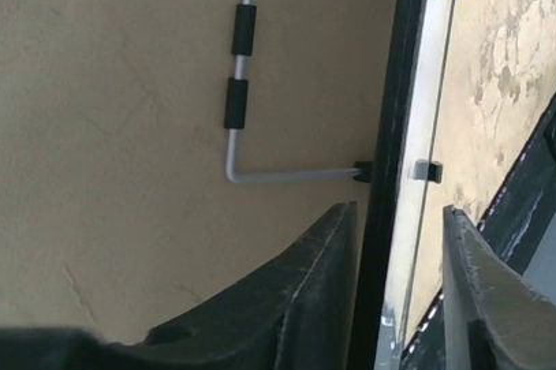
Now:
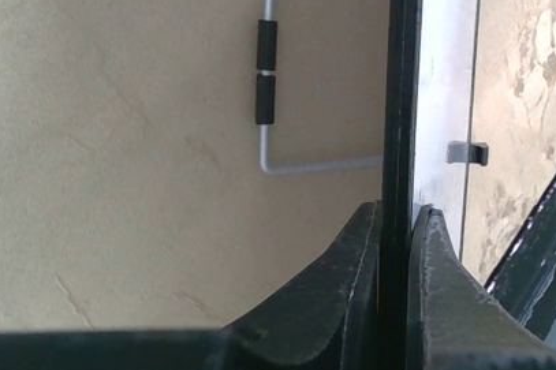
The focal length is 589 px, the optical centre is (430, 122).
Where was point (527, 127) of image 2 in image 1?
[484, 134]
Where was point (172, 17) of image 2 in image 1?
[190, 5]
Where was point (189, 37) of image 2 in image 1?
[204, 26]
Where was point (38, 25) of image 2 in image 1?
[67, 3]
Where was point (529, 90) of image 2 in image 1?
[486, 99]
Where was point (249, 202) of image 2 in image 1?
[247, 195]
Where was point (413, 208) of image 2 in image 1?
moved
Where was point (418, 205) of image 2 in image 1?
moved
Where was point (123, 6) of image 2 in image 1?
out of view
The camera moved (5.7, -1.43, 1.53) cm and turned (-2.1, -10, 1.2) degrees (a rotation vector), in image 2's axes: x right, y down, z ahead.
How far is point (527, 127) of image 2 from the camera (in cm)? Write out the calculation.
Match in image 1: (484, 134)
Lens distortion: small
Without the rotation = (484, 134) rotated by (2.1, 10, -1.2) degrees = (590, 110)
Shift in x = 590 − 527 = 63 px
Pixels from centre = 590 − 430 = 160 px
Depth = (focal length × move right − pixels from centre × move ahead) ÷ shift = (589 × 5.7 − 160 × 1.53) ÷ 63 = (3357.3 − 244.8) ÷ 63 = 3112.5 ÷ 63 = 49.4 cm
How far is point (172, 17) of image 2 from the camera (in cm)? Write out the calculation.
Match in image 1: (190, 5)
Lens distortion: small
Without the rotation = (190, 5) rotated by (2.1, 10, -1.2) degrees = (299, -7)
Shift in x = 299 − 172 = 127 px
Pixels from centre = 299 − 430 = -131 px
Depth = (focal length × move right − pixels from centre × move ahead) ÷ shift = (589 × 5.7 − (-131) × 1.53) ÷ 127 = (3357.3 − (-200.43)) ÷ 127 = 3557.73 ÷ 127 = 28.0 cm
